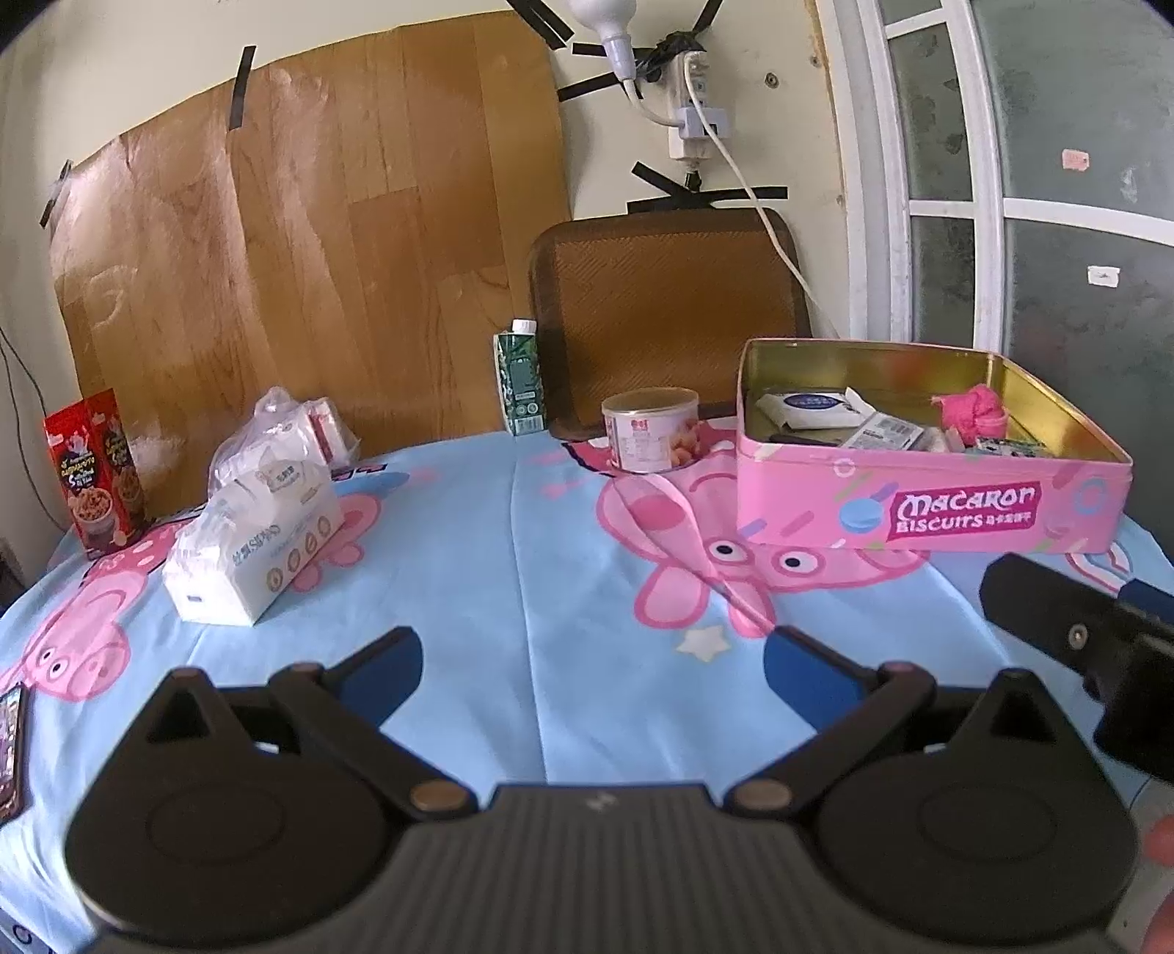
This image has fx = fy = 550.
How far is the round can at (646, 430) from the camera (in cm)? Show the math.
Physical span ≈ 7.0 cm
Edges: (607, 435), (692, 426)
Apparent span = √((692 - 607)² + (435 - 426)²) = 85 px
Depth = focal length × physical span / apparent span = 550 × 7.0 / 85 = 45.3 cm
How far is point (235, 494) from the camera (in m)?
0.33
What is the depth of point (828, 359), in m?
0.54
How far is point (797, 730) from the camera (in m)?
0.21
